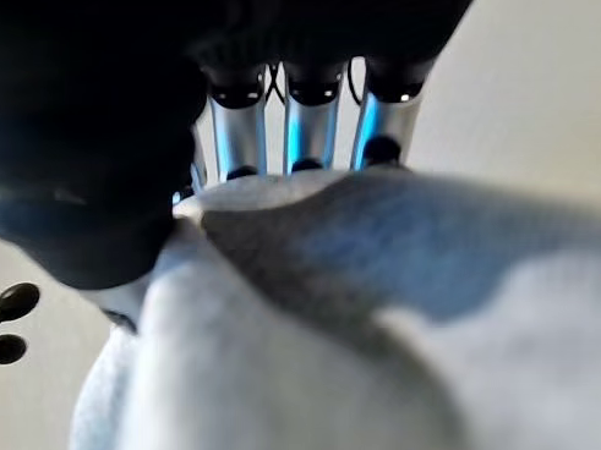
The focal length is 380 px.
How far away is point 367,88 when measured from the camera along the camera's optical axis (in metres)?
0.14

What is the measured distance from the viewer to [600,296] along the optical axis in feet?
0.32

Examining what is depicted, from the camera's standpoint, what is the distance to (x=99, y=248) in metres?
0.07

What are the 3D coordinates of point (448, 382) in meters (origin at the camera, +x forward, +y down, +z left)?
(0.088, 0.035, -0.032)

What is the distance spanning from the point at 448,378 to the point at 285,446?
4.1cm

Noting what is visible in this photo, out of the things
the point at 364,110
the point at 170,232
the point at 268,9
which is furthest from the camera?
the point at 364,110

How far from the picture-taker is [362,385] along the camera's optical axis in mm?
82

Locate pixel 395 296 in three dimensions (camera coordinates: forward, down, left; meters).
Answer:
(0.098, 0.018, -0.023)

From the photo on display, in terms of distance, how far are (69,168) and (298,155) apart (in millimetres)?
104

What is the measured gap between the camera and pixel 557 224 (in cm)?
11.5

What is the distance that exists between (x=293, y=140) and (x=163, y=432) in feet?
0.37

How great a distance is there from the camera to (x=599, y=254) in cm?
10.6

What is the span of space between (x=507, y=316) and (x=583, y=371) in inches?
0.69

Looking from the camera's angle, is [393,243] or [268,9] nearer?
[268,9]

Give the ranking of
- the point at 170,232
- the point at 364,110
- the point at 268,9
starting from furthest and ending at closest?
the point at 364,110
the point at 170,232
the point at 268,9

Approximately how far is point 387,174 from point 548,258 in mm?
46

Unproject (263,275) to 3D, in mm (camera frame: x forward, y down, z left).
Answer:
(95, 13, 9)

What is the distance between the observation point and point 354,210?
0.11 m

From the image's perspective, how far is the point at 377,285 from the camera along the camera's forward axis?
98 millimetres

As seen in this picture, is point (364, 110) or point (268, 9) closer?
point (268, 9)

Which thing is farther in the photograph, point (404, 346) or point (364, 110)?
point (364, 110)

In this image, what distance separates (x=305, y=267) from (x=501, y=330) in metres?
0.05

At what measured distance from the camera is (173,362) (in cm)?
7.4
